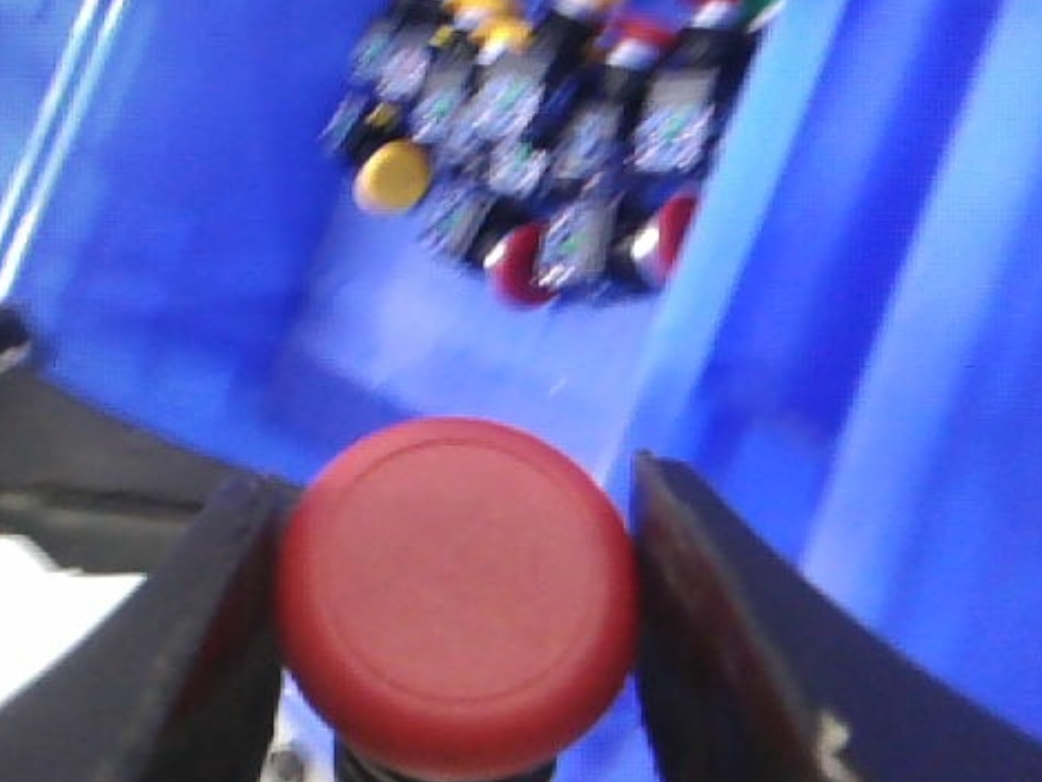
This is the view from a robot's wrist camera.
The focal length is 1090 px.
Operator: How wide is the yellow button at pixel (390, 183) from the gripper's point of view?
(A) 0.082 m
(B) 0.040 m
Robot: B
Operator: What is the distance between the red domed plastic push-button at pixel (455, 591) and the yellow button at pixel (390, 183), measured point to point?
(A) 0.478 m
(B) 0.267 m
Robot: A
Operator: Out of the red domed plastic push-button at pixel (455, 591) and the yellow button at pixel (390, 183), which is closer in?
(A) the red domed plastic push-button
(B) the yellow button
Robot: A
